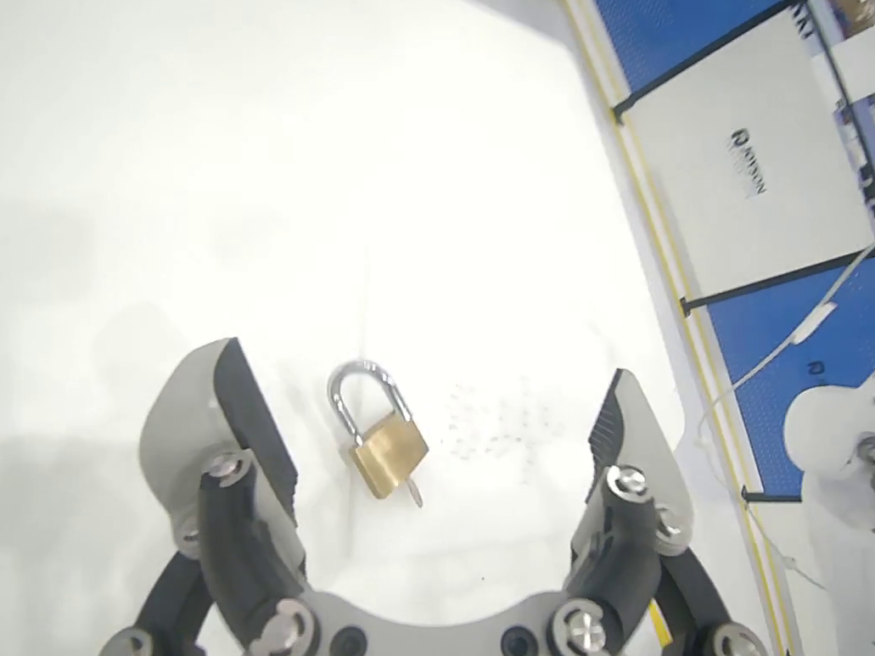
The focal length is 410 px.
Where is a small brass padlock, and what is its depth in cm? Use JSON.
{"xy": [385, 455], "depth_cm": 22.5}
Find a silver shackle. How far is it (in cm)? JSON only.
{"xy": [370, 367], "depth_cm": 24.4}
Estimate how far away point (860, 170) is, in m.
2.048
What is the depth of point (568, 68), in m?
0.540
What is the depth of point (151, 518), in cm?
16.2
